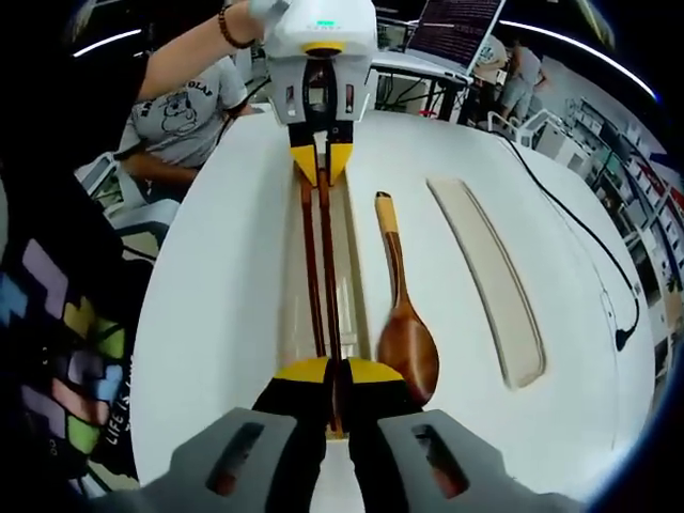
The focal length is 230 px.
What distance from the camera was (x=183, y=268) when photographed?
0.509 ft

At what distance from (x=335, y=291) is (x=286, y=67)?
0.572 ft

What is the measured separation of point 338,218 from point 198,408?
0.600ft

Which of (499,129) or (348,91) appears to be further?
(499,129)

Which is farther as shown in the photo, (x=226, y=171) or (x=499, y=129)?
(x=499, y=129)

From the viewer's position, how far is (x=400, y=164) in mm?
252

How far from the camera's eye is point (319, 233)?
0.587ft

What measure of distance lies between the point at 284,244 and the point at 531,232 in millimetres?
286

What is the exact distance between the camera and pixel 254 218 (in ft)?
0.62

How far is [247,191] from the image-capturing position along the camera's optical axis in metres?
0.21

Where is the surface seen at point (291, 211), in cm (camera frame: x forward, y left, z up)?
(19.3, 4.2, 4.0)

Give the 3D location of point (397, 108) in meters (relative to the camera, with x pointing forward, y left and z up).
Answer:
(1.831, -0.573, 1.473)

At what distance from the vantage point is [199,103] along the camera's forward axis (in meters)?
0.41

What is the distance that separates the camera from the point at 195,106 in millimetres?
410

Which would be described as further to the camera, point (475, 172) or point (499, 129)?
point (499, 129)

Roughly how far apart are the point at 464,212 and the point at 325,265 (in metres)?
0.16

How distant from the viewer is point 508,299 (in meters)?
0.15

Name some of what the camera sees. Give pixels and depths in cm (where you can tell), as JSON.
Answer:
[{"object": "black cable", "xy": [622, 340]}, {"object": "tray", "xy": [351, 267], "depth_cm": 16.2}, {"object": "chopsticks", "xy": [329, 268], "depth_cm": 15.7}, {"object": "laptop", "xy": [454, 32]}, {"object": "grey printed shirt", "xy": [187, 112], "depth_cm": 40.7}, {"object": "spoon", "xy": [398, 294], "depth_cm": 14.8}]
